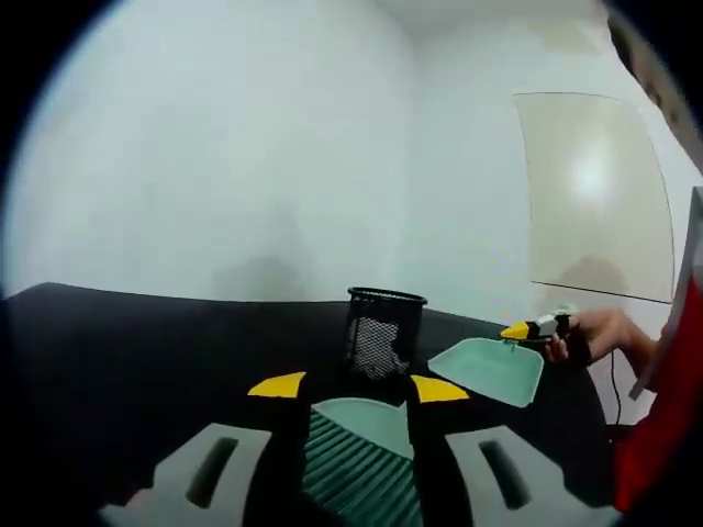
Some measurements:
nearest pick (the green broom at column 363, row 467, the white wall at column 242, row 143)	The green broom.
the green dustpan at column 489, row 368 minus the black tabletop at column 165, row 351 depth	9.6 cm.
point column 281, row 118 range from camera	52.2 cm.
far object point column 288, row 226 vs point column 446, row 253	Point column 446, row 253.
farther of point column 389, row 195 and point column 314, row 256	Point column 389, row 195.
